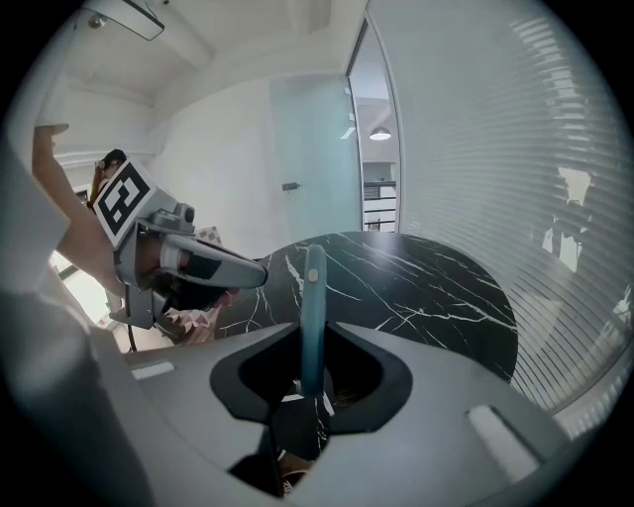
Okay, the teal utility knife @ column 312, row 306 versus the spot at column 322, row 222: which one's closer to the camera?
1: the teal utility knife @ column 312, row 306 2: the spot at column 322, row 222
1
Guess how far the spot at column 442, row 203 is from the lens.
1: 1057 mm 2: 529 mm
2
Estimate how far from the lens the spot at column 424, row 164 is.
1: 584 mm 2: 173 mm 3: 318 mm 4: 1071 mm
1
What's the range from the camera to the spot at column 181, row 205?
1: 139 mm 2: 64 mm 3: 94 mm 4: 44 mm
1
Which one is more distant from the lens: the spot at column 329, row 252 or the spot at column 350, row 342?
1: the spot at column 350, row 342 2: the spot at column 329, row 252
2
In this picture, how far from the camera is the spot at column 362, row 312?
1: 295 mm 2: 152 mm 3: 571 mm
1
